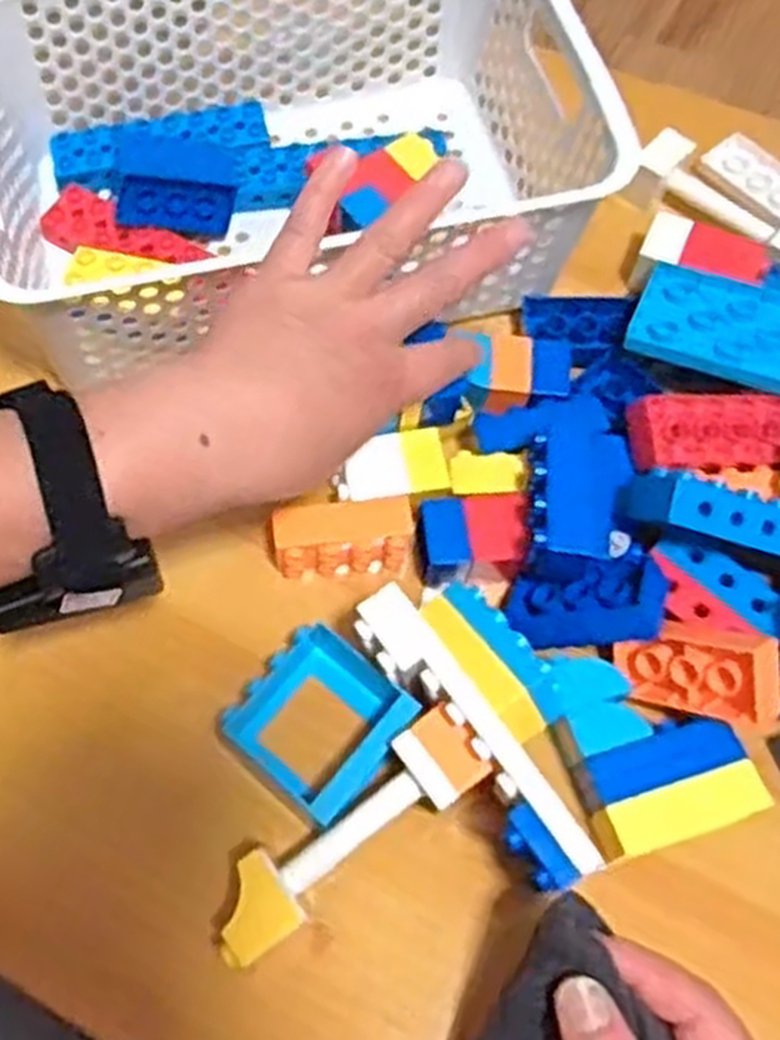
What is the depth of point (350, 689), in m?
0.452
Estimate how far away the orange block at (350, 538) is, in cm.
50.8
